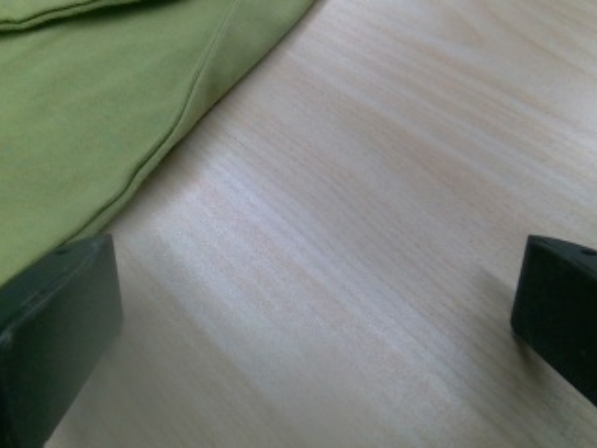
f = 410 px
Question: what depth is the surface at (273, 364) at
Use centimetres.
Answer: Roughly 9.3 centimetres.

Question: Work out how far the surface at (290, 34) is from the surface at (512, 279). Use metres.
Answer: Roughly 0.107 metres in a straight line.

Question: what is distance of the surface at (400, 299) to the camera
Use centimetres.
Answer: Approximately 10.2 centimetres.

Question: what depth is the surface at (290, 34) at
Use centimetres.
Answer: The surface at (290, 34) sits about 14.4 centimetres away.

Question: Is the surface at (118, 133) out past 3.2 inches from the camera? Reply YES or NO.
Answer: YES

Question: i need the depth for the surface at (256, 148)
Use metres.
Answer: Estimated at 0.121 metres.

